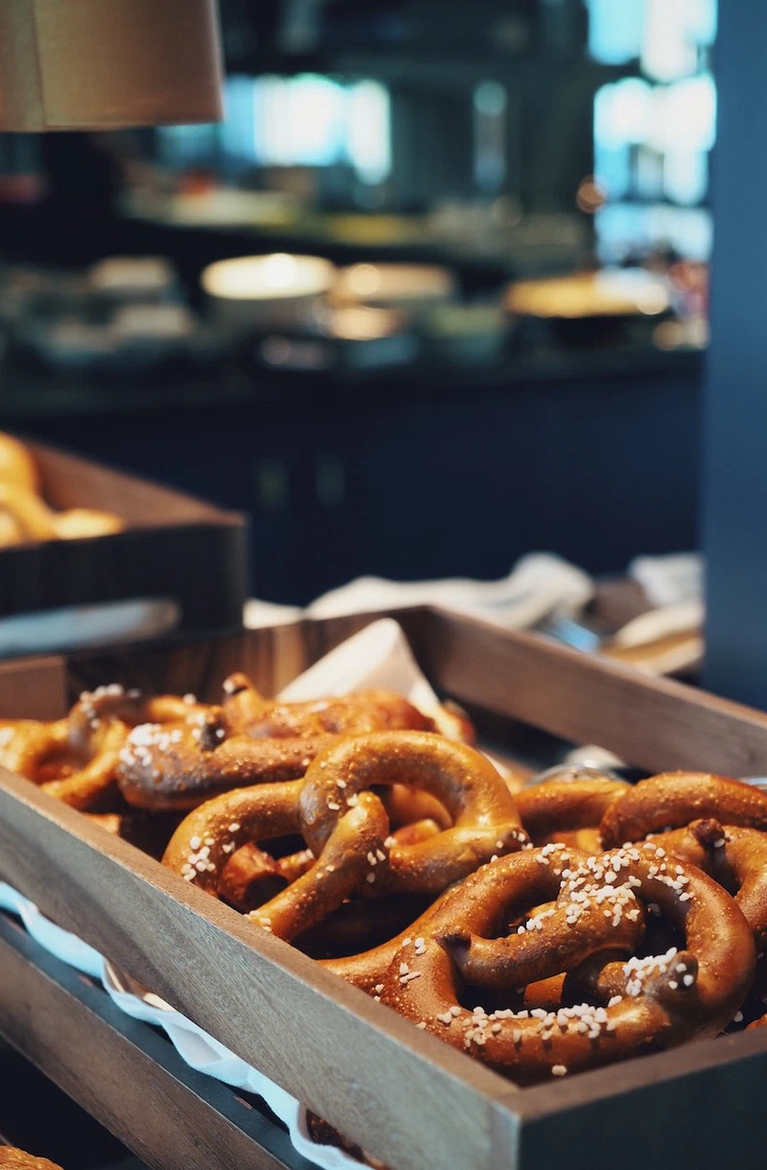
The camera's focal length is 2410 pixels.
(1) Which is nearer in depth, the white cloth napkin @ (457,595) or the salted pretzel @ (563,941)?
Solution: The nearer one is the salted pretzel.
